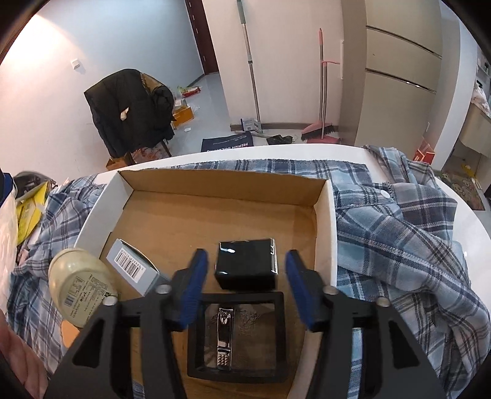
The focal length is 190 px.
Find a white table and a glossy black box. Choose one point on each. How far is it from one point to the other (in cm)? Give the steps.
White table: pixel (276, 152), depth ≈ 24.1 cm
Glossy black box: pixel (245, 266), depth ≈ 12.2 cm
Difference across the image ≈ 11.8 cm
Depth difference = 24.1 - 12.2 = 11.9 cm
Total distance = √(difference across the image² + depth difference²) = √(11.8² + 11.9²) = 16.8 cm
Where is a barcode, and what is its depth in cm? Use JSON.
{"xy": [133, 270], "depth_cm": 9.4}
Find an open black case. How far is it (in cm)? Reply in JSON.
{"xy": [236, 337], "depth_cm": 10.6}
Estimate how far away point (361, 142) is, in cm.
97.4
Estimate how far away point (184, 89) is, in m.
2.641
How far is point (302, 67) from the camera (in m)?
1.036
